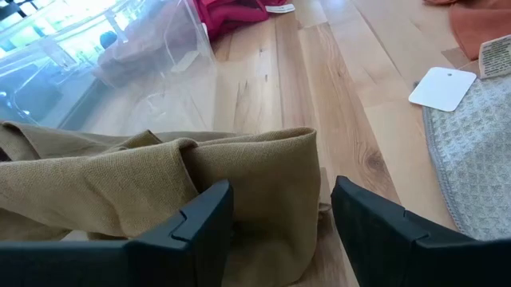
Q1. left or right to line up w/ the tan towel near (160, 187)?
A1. left

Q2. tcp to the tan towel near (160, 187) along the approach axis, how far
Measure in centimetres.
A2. approximately 0.9 centimetres

